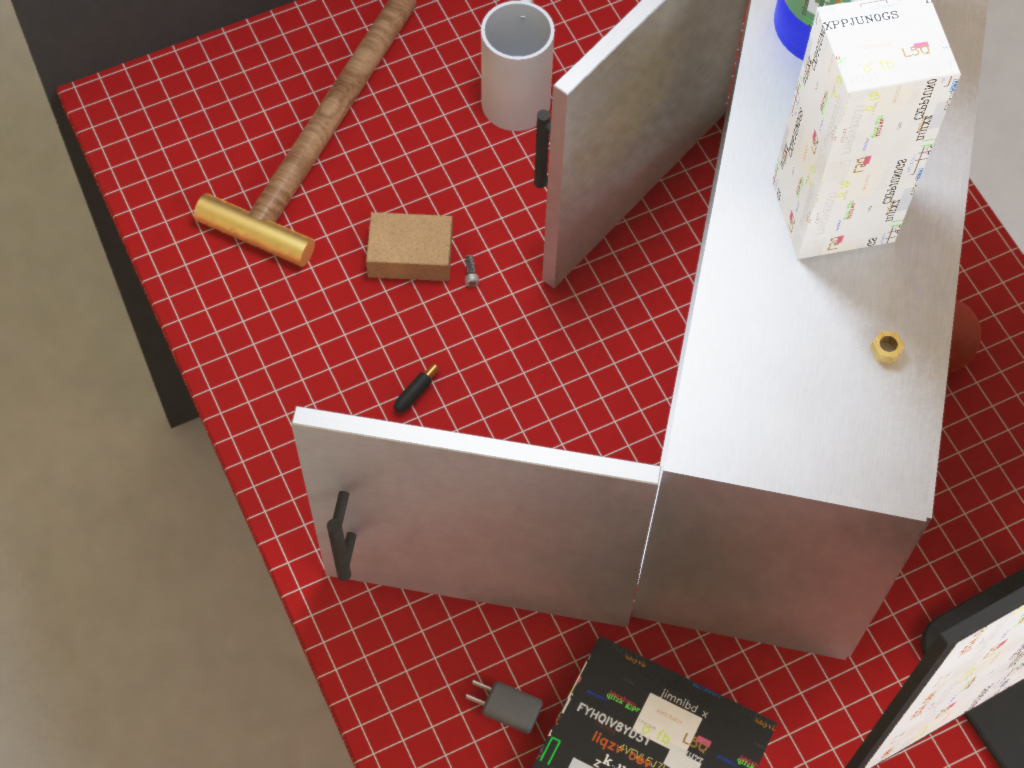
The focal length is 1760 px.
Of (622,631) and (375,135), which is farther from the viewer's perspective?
(375,135)

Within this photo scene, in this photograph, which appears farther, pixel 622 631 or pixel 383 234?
pixel 383 234

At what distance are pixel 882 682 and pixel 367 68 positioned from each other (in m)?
0.736

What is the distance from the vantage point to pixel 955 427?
5.013 ft

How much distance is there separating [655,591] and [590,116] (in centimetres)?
37.8

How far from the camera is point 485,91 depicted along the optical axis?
5.367 feet

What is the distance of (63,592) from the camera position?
2238mm

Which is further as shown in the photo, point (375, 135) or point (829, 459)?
point (375, 135)

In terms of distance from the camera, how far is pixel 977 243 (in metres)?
1.613

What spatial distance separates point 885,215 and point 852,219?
2.5 cm

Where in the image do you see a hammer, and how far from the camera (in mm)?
(305,151), 1619 mm

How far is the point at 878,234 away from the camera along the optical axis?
49.27 inches

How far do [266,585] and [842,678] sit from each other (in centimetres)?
100.5

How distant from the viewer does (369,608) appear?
1447 mm

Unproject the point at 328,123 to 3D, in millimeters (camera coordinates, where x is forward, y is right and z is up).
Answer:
(1636, -170, 242)

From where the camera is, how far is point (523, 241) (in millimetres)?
1607

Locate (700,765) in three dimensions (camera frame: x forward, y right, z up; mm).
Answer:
(1371, 147, -297)

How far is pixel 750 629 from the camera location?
1416 mm
